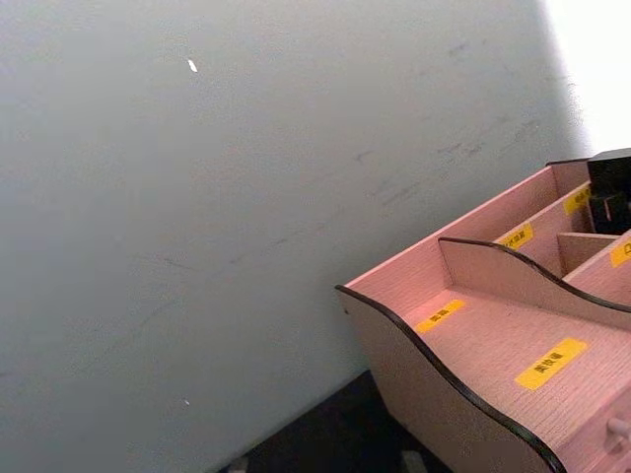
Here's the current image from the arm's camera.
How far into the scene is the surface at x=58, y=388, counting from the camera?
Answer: It's roughly 350 mm from the lens.
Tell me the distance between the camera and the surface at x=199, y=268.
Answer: It's roughly 371 mm from the lens.
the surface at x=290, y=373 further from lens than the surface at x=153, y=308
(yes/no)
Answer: yes
